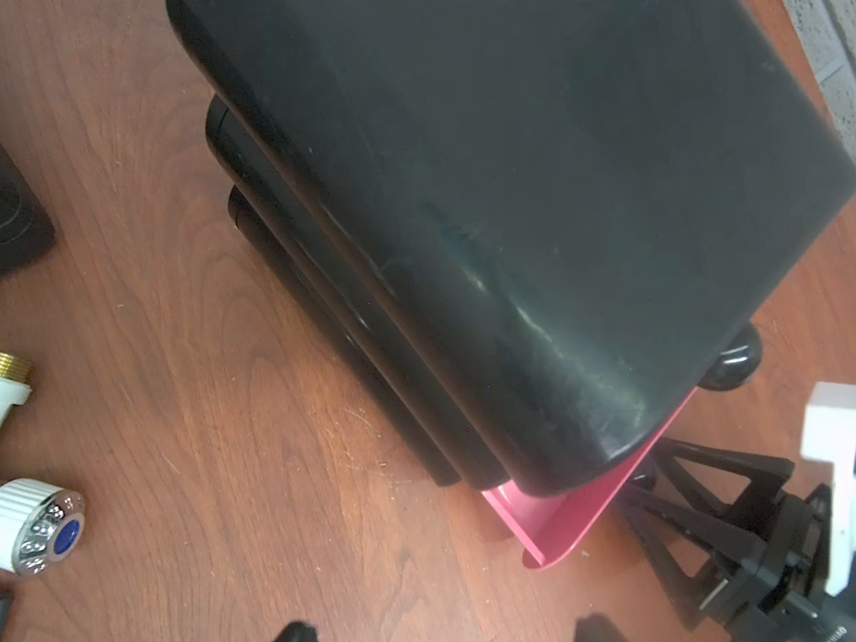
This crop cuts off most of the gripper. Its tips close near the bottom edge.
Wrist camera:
**Question:** Tell the distance of the fingers tips to the white tap fitting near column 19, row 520. Use a full sentence.
**Answer:** The white tap fitting lies roughly 22.4 cm from the fingertips.

